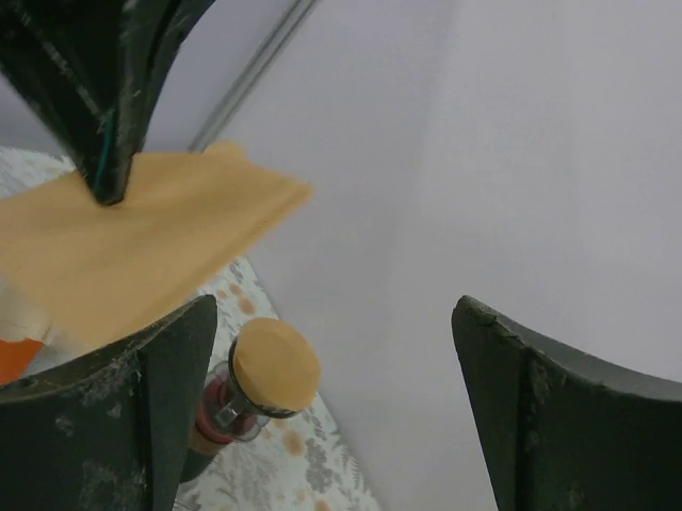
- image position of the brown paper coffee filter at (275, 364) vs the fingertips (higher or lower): lower
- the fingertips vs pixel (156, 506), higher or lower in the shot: higher
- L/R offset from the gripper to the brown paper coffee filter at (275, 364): 6 cm to the left
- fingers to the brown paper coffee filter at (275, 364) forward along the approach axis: 11 cm
